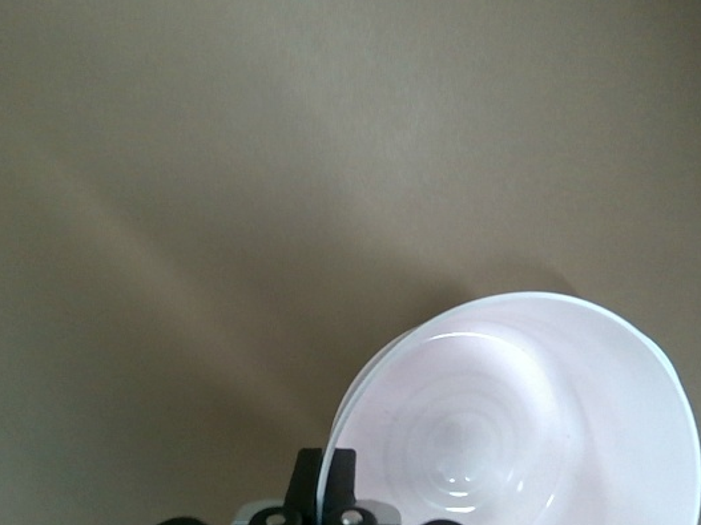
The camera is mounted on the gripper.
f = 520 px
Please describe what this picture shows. A round, whitish container with a faint pink tint is seen from its open end at the lower right, beside black gripper parts, against a plain brownish-beige surface with soft shadows.
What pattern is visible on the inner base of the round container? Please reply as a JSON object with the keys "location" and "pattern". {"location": "inner base of the container", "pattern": "concentric rings"}
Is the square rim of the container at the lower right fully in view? The rim is round, not square.
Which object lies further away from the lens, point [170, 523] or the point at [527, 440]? the point at [527, 440]
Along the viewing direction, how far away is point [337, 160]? 30.1 cm
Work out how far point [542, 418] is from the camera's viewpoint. 18.6 cm
